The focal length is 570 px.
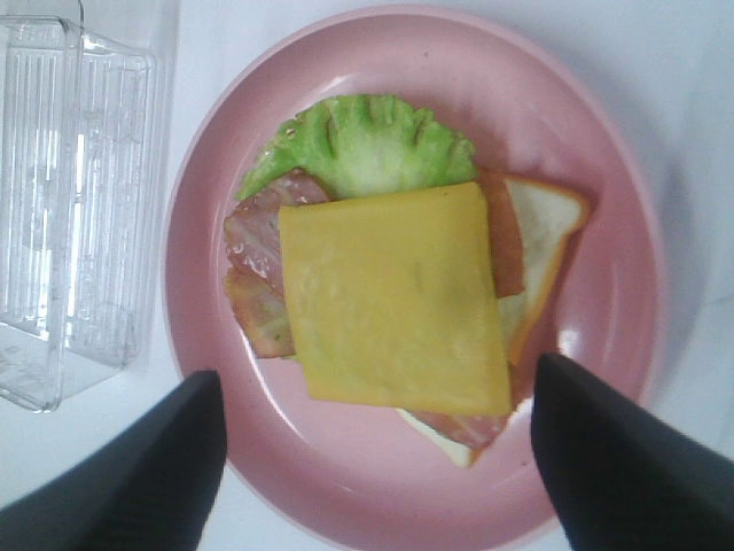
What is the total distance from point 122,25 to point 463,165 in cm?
21.2

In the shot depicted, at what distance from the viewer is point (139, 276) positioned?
31.1 centimetres

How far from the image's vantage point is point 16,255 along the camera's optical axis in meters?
0.357

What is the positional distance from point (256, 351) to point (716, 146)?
0.186 m

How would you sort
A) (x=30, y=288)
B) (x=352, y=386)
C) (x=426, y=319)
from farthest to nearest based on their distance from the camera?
(x=30, y=288)
(x=352, y=386)
(x=426, y=319)

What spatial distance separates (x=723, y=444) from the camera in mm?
198

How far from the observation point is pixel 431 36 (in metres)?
0.205

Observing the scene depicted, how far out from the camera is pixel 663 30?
0.622ft

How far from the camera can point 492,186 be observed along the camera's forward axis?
187 mm

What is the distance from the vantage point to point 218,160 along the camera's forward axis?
0.828 ft

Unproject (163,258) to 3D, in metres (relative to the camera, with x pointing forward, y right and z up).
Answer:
(0.258, -0.091, -0.002)

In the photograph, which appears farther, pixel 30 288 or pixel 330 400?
pixel 30 288

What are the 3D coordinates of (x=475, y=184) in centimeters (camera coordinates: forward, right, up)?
(18.7, 3.6, 2.3)

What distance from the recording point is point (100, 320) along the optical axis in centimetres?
32.4

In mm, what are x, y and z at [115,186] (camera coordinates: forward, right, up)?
(311, -135, 36)

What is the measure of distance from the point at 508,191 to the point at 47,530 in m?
0.162

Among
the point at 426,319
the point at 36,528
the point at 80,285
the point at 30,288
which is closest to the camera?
the point at 36,528

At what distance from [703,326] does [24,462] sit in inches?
15.40

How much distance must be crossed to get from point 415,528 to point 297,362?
85 millimetres

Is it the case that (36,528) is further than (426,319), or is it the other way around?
(426,319)

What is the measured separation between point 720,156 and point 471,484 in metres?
0.149

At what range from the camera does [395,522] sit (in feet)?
0.767
